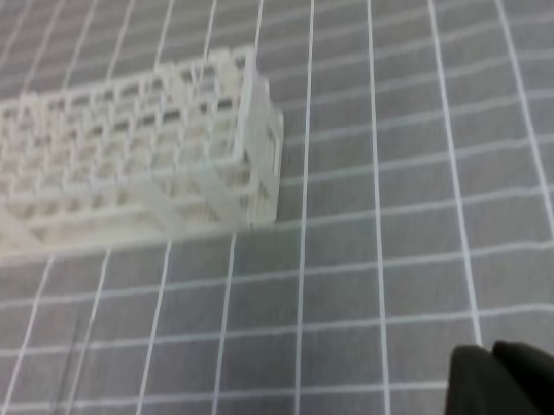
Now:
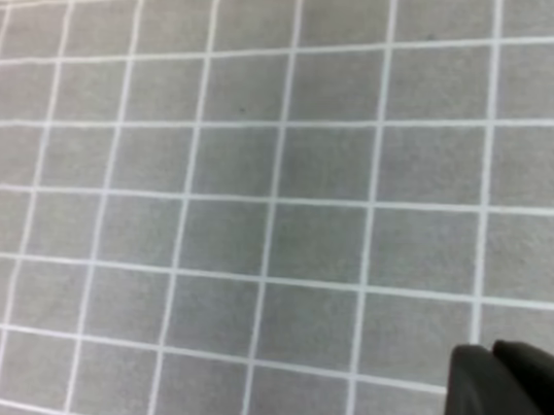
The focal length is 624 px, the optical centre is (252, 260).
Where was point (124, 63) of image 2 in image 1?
[90, 299]
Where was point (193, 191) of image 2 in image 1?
[146, 396]
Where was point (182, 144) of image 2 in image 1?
[137, 358]
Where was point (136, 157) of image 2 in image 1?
[97, 372]
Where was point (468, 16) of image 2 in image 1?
[354, 248]
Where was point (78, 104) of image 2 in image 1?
[50, 334]
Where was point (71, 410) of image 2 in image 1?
out of view
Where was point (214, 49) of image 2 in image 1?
[164, 283]
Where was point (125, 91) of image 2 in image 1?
[90, 320]
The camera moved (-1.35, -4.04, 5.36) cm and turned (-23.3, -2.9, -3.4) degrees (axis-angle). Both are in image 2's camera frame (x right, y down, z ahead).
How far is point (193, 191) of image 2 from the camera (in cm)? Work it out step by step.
In image 1: (146, 396)
Lens distortion: small
With the camera's turn undone = (146, 396) rotated by (23.3, 2.9, 3.4) degrees = (179, 133)
Parallax in y = 133 - 191 = -58 px
Pixels from centre = 133 - 260 = -127 px
Depth = (focal length × move down - pixels from centre × move ahead) / parallax = (624 × (-4.04) - (-127) × 5.36) / (-58) = (-2520.96 - (-680.72)) / (-58) = -1840.24 / (-58) = 31.7 cm
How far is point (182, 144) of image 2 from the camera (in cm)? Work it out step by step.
In image 1: (137, 358)
Lens distortion: small
With the camera's turn undone = (137, 358) rotated by (23.3, 2.9, 3.4) degrees = (170, 94)
Parallax in y = 94 - 144 = -50 px
Pixels from centre = 94 - 260 = -166 px
Depth = (focal length × move down - pixels from centre × move ahead) / parallax = (624 × (-4.04) - (-166) × 5.36) / (-50) = (-2520.96 - (-889.76)) / (-50) = -1631.2 / (-50) = 32.6 cm
